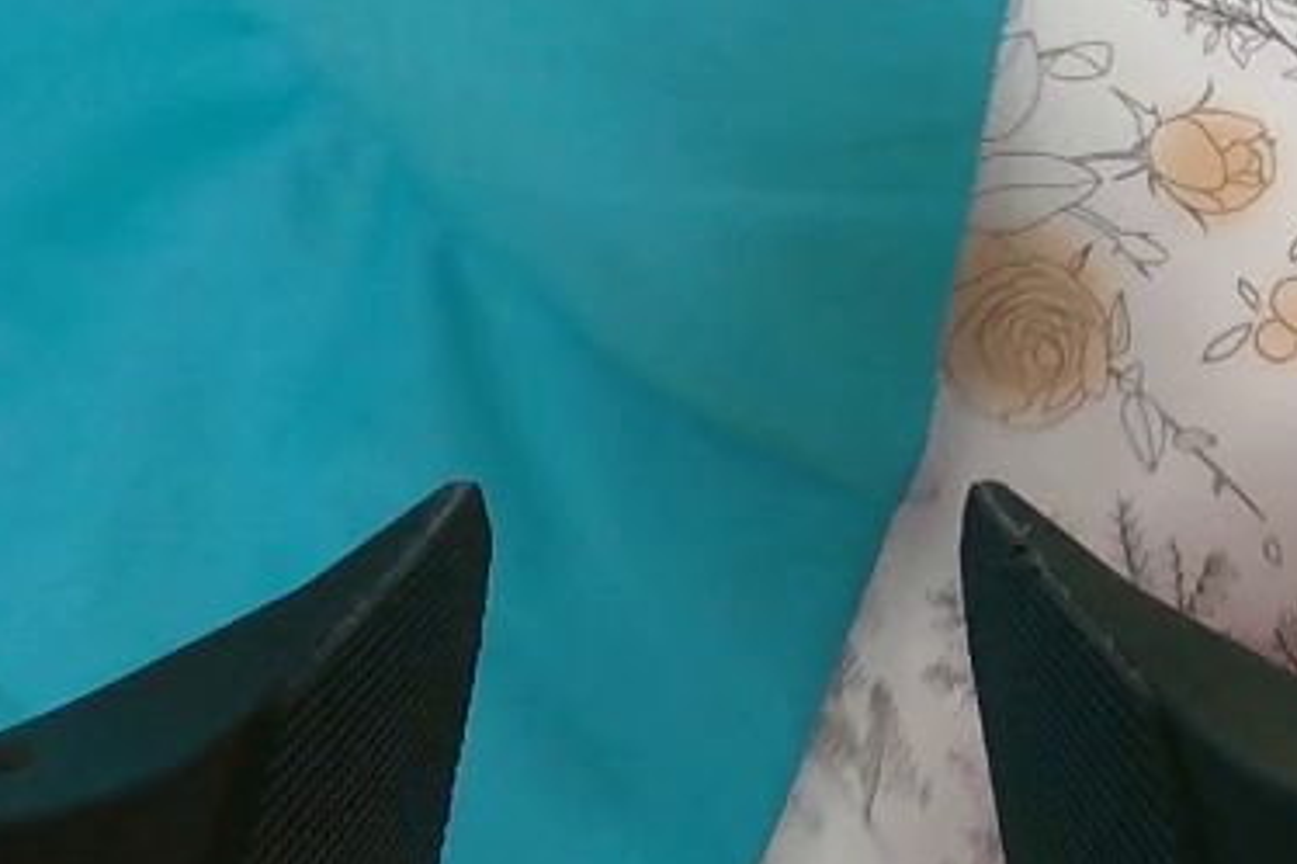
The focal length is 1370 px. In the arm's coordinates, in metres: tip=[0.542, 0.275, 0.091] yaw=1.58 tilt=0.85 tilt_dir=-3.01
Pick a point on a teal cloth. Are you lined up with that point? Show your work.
Teal cloth: pixel (372, 88)
Going straight down, the gripper lands at: (787, 446)
Gap right in the image ≈ -0.067 m
Gap up in the image ≈ 0.058 m
Image right, in the arm's axes = (cos(yaw), sin(yaw)) = (cos(1.58), sin(1.58)) = (-0.009, 1.000)
Image up, in the arm's axes = (-sin(yaw), cos(yaw)) = (-1.000, -0.009)
Move = gap right × image right + gap up × image up = -0.067 × (-0.009, 1.000) + 0.058 × (-1.000, -0.009) = (-0.057, -0.068) m
New position = tip + move = (0.542, 0.275) + (-0.057, -0.068) = (0.485, 0.207) m
Distance to move = √((-0.057)² + (-0.068)²) = 0.089 m
Lined up (within 0.02 m)? 0.089 ≥ 0.02, so no
